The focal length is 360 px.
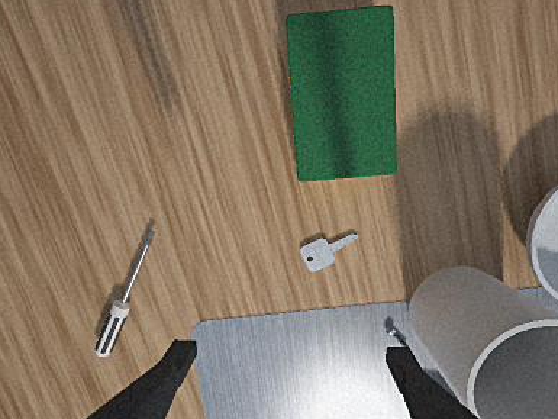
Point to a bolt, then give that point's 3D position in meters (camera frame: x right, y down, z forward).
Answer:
[392,331], at (0.079, 0.086, 0.238)

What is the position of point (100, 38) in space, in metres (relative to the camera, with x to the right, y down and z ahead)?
(-0.110, -0.104, 0.235)

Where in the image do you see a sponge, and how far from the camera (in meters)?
[342, 92], 0.197 meters

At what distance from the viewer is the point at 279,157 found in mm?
237

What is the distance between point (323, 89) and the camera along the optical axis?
197mm

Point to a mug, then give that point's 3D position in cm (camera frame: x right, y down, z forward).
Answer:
(525, 370), at (14.8, 9.7, 20.0)

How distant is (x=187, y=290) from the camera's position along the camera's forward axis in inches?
9.84

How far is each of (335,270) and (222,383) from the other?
0.120 m

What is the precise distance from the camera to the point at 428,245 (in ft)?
0.781

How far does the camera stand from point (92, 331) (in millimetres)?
257

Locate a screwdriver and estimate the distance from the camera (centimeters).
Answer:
(119, 310), 24.2 centimeters

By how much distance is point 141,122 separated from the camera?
239 mm

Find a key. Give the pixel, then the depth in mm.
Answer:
[323,251], 239 mm

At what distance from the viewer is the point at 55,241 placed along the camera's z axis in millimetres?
251

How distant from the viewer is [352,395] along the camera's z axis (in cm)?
25.2

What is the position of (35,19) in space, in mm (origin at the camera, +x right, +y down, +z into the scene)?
(-150, -115, 235)
